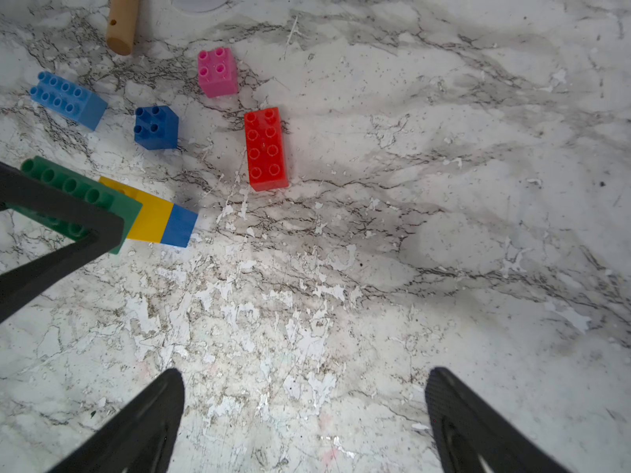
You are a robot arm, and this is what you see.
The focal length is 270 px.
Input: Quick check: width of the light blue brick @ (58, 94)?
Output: about 3.1 cm
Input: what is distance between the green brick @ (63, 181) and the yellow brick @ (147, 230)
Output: about 6.1 cm
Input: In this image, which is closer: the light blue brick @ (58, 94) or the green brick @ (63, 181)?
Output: the green brick
